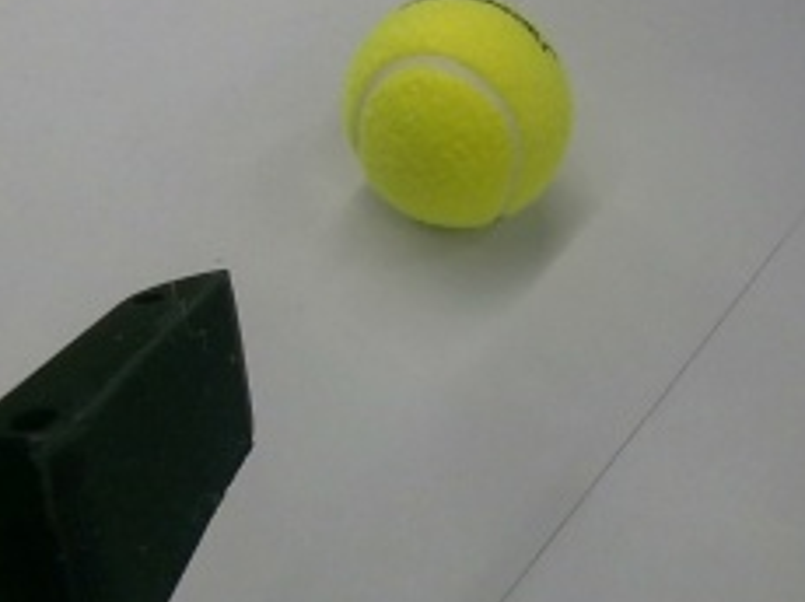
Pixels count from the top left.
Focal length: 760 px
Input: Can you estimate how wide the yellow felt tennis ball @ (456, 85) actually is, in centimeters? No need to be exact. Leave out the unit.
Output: 6
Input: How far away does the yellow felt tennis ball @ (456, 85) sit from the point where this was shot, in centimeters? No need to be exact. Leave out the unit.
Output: 20
